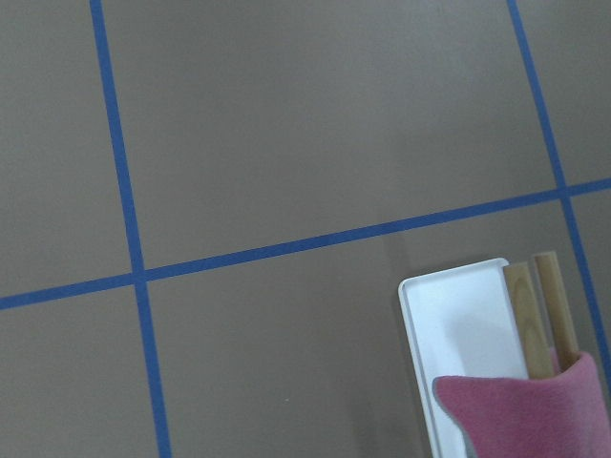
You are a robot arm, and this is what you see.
I want the one farther from the camera, pixel (228, 281) or pixel (516, 284).
pixel (228, 281)
How far is pixel (228, 281) from pixel (340, 274)?
~0.098 meters
How far does pixel (340, 274) lie from the point of view of this shot?
~0.396 meters
What distance is there between pixel (149, 394) and pixel (420, 433)?
~0.233 meters
Report the point-to-point distance between pixel (141, 25) and pixel (130, 172).
~0.138 meters
Estimate depth: pixel (130, 172).
~0.387 meters
Depth of pixel (149, 394) from the viewer?
~0.366 meters
